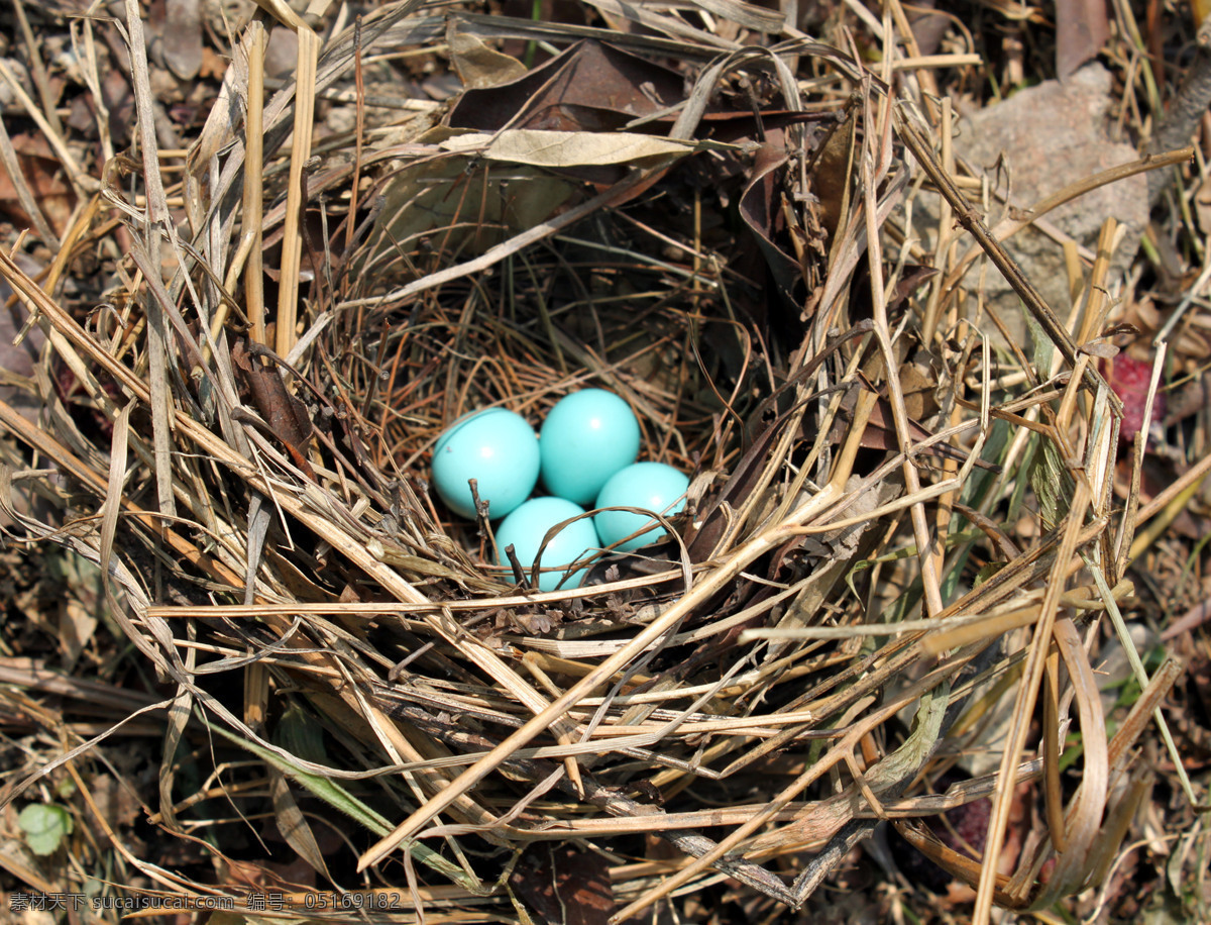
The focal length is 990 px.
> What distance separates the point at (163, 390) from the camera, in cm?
The camera is 13.5 cm from the point at (163, 390).
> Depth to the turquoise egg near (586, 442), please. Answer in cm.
It's roughly 17.4 cm from the lens.
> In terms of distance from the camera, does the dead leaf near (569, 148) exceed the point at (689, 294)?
no
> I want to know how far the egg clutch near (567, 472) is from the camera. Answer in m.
0.178 m, roughly.
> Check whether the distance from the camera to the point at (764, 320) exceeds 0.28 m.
no
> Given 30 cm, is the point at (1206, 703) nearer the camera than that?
yes
